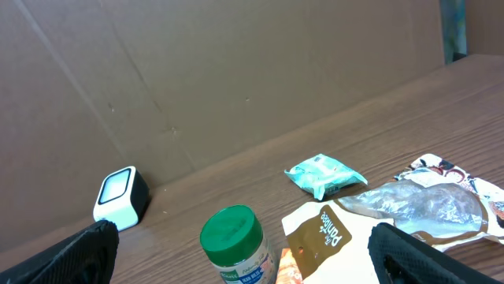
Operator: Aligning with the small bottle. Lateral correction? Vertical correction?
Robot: About 0.015m to the left and 0.126m down.
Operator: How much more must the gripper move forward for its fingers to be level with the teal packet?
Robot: About 0.260m.
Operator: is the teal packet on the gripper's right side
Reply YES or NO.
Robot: YES.
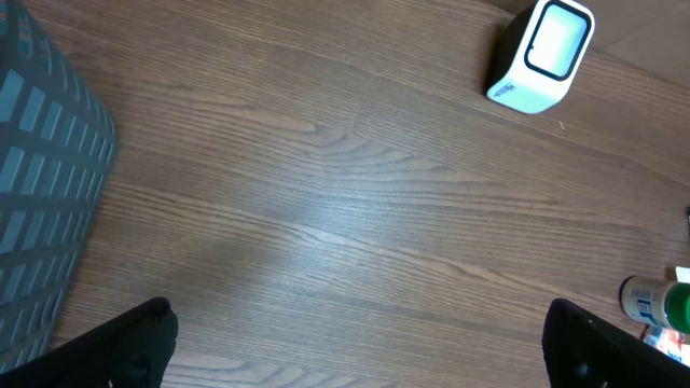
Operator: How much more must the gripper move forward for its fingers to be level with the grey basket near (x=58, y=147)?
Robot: About 0.155m.
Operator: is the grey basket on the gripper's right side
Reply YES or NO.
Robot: NO.
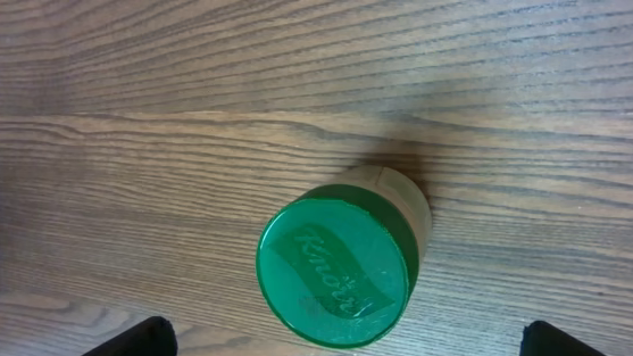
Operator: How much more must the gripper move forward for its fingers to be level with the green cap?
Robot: About 0.049m.
